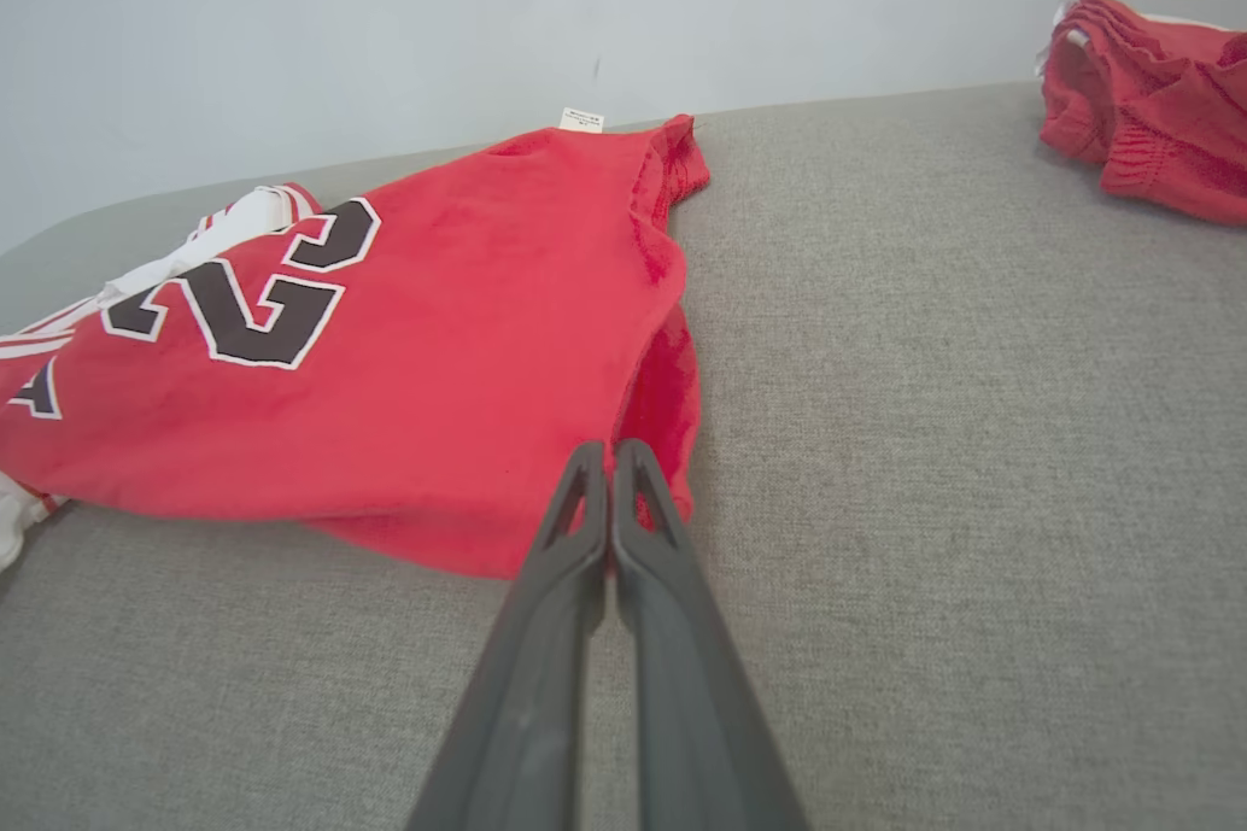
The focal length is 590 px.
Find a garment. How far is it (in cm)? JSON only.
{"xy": [402, 349], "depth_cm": 21.7}
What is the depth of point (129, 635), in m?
0.194
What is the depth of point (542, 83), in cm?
55.2
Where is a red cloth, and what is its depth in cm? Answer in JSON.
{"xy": [1223, 109], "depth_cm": 20.1}
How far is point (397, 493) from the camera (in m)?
0.175
